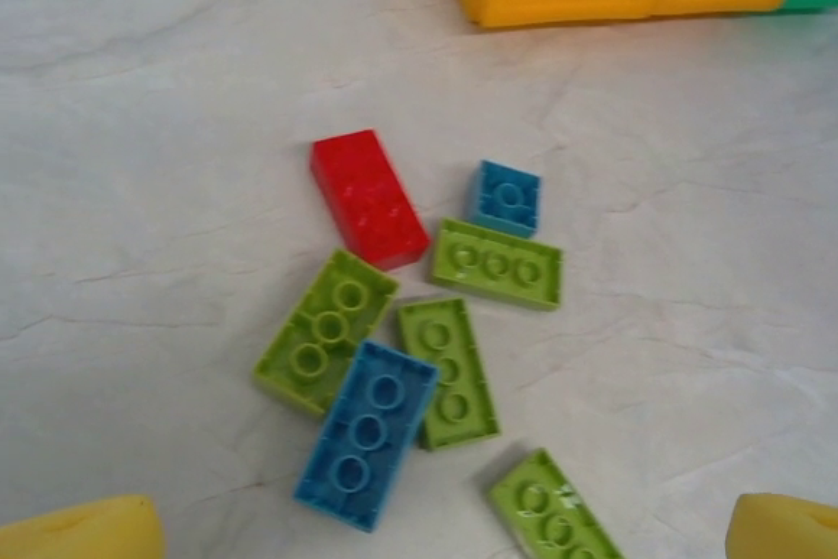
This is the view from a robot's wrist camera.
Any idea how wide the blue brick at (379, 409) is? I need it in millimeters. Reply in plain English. The span of the blue brick at (379, 409) from edge to edge is 32mm.
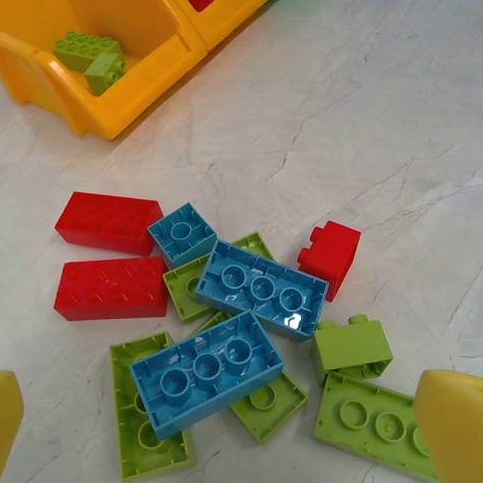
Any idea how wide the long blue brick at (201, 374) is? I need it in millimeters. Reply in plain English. The span of the long blue brick at (201, 374) from edge to edge is 34mm.
